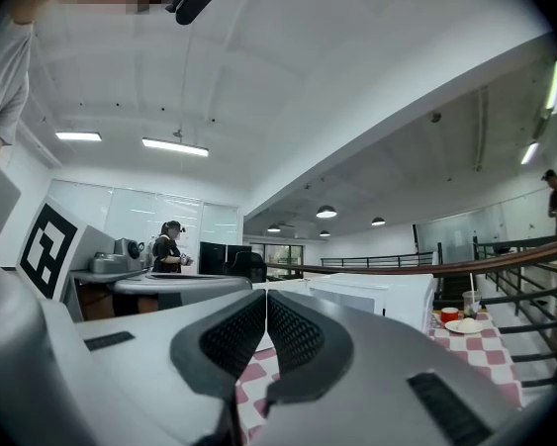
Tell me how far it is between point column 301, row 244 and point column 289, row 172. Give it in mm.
Close to 4341 mm.
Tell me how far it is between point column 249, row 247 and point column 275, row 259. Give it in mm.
Close to 3791 mm.
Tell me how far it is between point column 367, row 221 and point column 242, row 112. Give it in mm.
Close to 5237 mm.
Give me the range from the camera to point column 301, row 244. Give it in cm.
Depth: 610.9 cm.
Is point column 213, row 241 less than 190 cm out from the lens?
No
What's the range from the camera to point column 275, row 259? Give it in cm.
Roughly 562.0 cm from the viewpoint.
